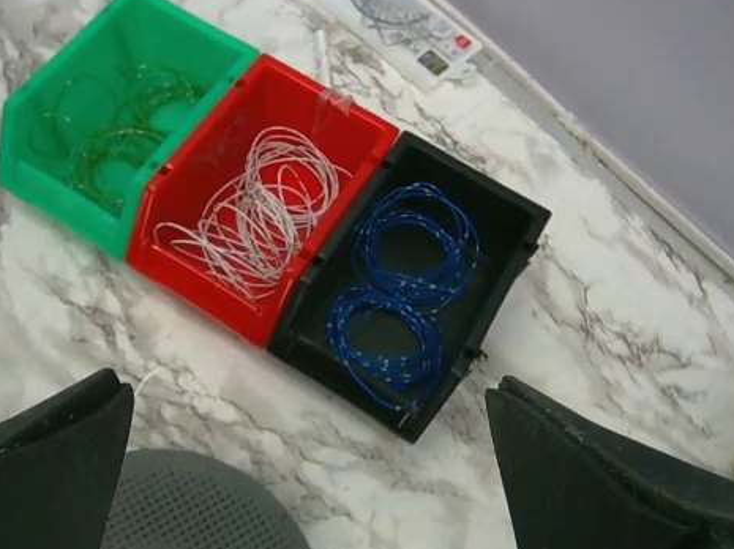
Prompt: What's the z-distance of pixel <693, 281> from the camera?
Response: The camera is 52.4cm from pixel <693, 281>.

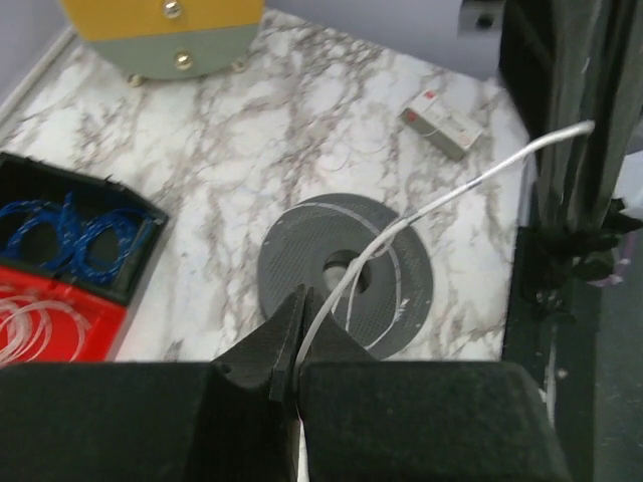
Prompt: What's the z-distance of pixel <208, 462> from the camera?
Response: The camera is 3.8cm from pixel <208, 462>.

